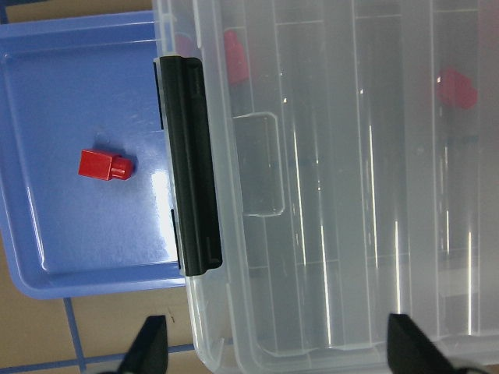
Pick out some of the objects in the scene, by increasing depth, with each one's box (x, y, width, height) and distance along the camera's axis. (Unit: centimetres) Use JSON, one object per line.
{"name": "red plastic block", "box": [78, 149, 55, 32], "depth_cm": 43.1}
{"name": "blue plastic tray", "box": [0, 12, 184, 286], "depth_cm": 44.6}

